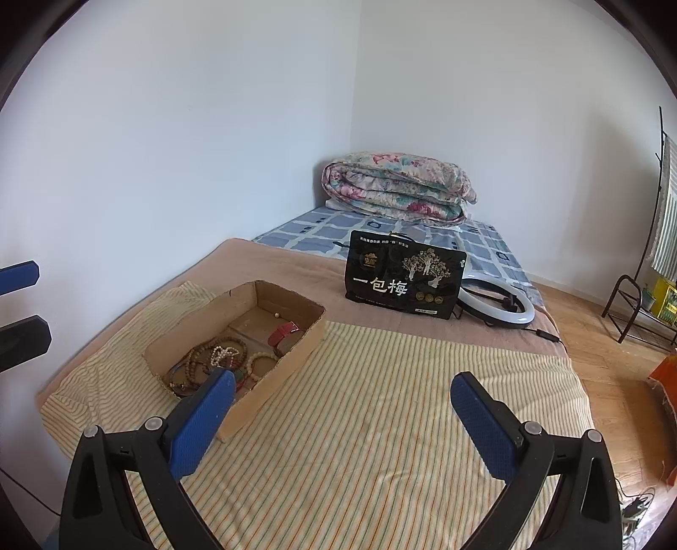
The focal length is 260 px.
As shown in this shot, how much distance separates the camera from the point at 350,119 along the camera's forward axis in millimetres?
1415

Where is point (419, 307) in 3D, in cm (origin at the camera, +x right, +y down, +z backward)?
(16.2, 2.8, -51.9)

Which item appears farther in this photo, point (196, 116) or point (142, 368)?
point (196, 116)

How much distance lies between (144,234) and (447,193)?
1.17 m

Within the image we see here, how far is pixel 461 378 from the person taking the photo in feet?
0.33

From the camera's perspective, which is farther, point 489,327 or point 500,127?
point 500,127

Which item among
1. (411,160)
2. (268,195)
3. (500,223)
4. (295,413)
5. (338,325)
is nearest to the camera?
(295,413)

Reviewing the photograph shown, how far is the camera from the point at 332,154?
4.371ft

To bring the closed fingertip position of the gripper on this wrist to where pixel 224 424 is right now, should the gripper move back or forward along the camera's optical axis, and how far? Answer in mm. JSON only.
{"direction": "forward", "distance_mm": 115}

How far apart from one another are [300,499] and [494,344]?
44.5 cm

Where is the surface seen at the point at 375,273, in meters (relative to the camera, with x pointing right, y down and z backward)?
(0.072, -0.040, -0.522)

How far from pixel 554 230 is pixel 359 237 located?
1.66m

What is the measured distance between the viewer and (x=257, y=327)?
444 millimetres

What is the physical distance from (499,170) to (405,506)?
5.711 ft

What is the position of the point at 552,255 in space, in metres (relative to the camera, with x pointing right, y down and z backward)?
(1.500, -0.274, -1.378)

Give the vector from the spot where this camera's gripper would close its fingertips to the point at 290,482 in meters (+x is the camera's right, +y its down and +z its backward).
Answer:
(-0.057, 0.174, -0.102)

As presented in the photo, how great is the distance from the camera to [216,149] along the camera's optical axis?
59.3cm

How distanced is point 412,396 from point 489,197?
5.087 ft

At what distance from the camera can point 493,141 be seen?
120.4 centimetres

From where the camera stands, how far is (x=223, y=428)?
244mm

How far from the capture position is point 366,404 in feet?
1.10

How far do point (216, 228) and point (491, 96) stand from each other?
1.69 metres

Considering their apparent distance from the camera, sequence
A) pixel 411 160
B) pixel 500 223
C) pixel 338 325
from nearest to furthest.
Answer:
pixel 338 325
pixel 411 160
pixel 500 223

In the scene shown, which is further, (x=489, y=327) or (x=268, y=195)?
(x=268, y=195)

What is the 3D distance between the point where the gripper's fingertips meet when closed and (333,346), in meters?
0.31

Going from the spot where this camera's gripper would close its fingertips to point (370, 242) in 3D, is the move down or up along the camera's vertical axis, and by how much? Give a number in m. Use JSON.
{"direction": "up", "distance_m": 0.139}

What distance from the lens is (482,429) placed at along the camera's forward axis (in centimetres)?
7.6
